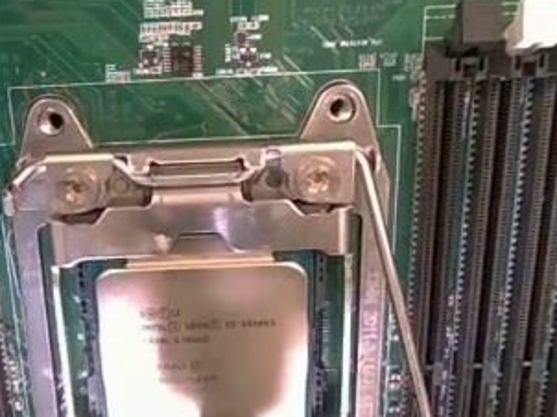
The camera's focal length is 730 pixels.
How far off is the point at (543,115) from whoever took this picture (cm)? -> 14.5 cm from the camera.
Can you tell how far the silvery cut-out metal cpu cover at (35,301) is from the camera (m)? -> Maybe 0.144 m.
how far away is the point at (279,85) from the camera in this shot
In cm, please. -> Roughly 14.3 cm from the viewpoint.
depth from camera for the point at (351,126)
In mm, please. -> Around 145 mm.
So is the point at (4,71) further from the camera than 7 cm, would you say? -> Yes
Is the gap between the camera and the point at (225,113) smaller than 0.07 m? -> No
